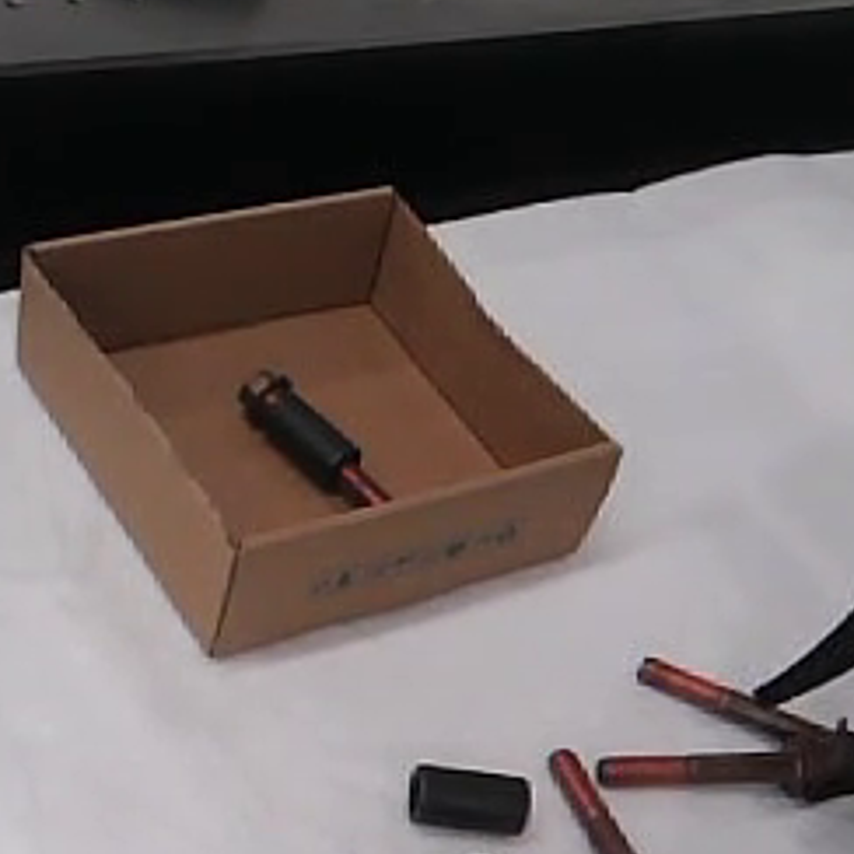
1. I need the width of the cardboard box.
15.3 cm.
